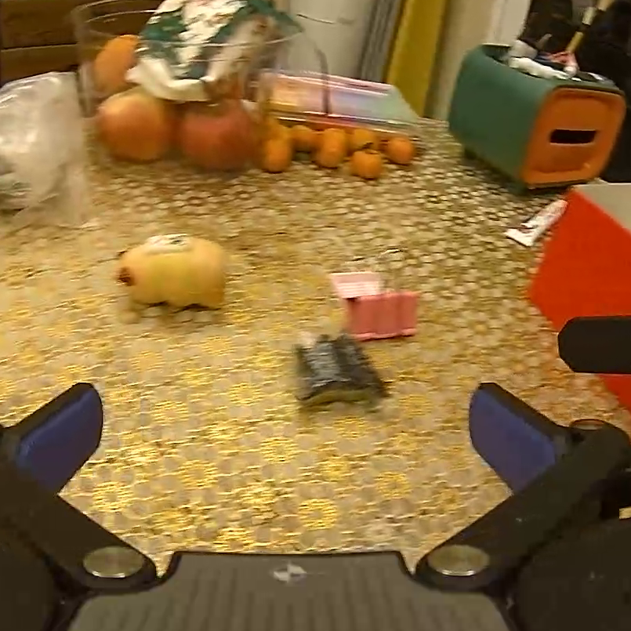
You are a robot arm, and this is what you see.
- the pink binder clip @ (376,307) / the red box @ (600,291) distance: 18 cm
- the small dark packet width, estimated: 5 cm
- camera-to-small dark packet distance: 34 cm
